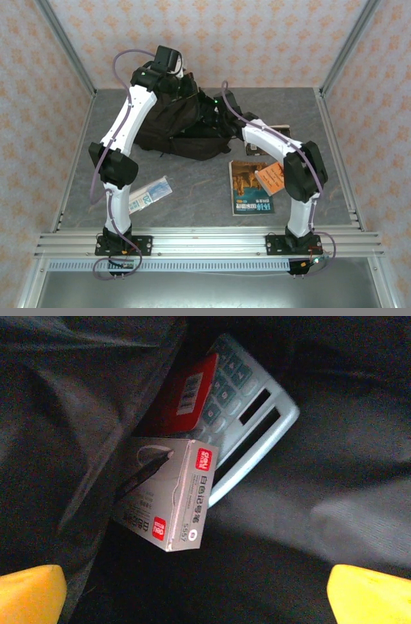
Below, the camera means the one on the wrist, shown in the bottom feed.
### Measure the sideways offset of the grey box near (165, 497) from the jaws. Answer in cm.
It comes to 2.1 centimeters left.

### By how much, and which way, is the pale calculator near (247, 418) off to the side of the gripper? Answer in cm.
It's 3.4 centimeters right.

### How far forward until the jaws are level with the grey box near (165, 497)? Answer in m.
0.090 meters or so.

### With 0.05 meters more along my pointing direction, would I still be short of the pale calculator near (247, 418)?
Yes.

